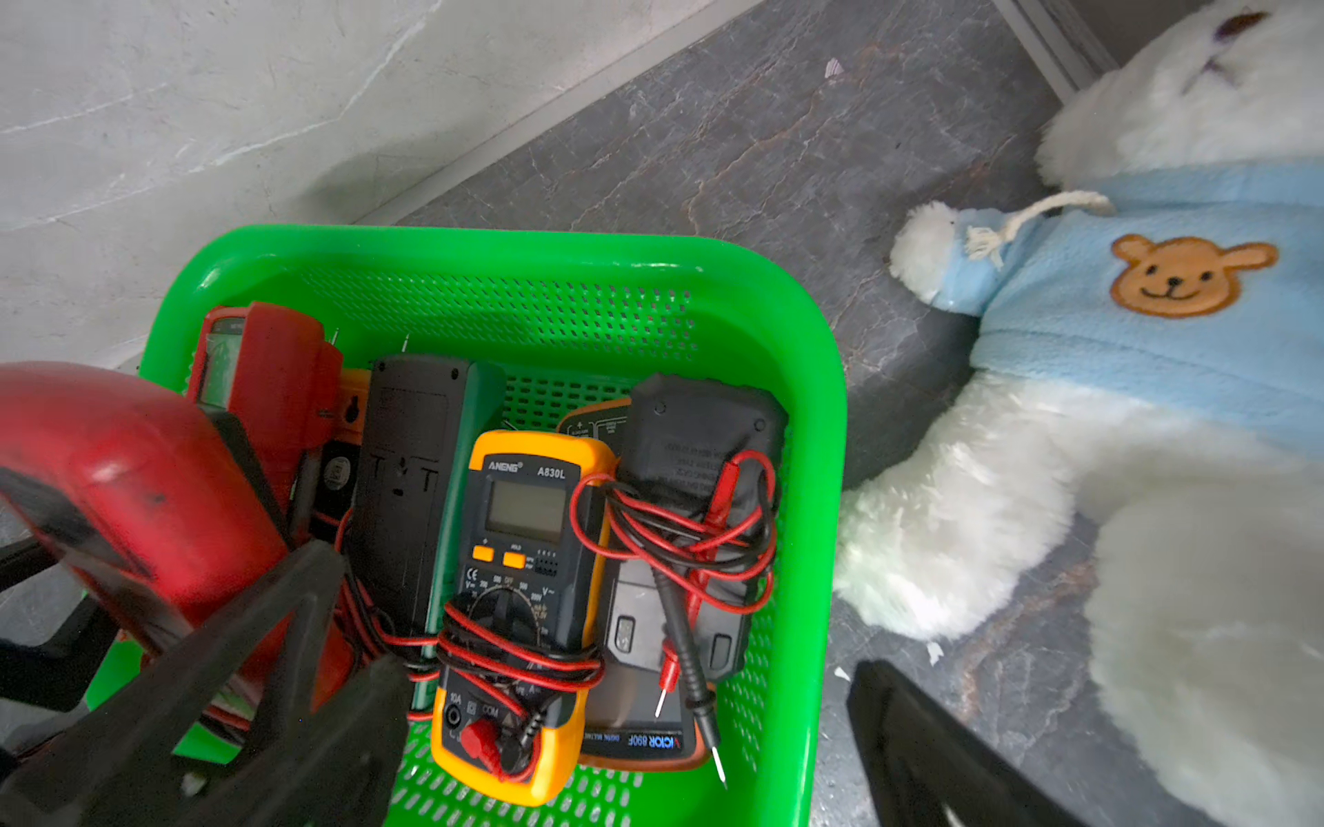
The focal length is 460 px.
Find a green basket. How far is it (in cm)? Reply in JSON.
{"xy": [590, 311], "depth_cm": 24.5}
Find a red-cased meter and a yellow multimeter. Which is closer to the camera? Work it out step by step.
Red-cased meter: pixel (269, 363), depth ~ 24.2 cm
Yellow multimeter: pixel (531, 575), depth ~ 19.8 cm
Depths: 19.8 < 24.2
Answer: yellow multimeter
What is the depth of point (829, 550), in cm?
17.0
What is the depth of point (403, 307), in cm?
28.1
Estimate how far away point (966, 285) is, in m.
0.23
